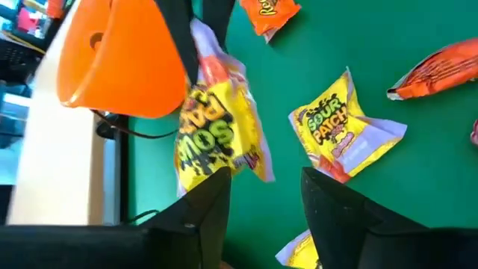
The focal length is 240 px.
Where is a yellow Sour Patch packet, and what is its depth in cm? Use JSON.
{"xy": [347, 138], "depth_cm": 18.4}
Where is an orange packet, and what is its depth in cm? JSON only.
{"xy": [447, 69], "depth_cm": 14.9}
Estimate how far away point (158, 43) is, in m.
0.28
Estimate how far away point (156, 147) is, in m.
0.38
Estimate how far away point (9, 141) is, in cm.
342.7
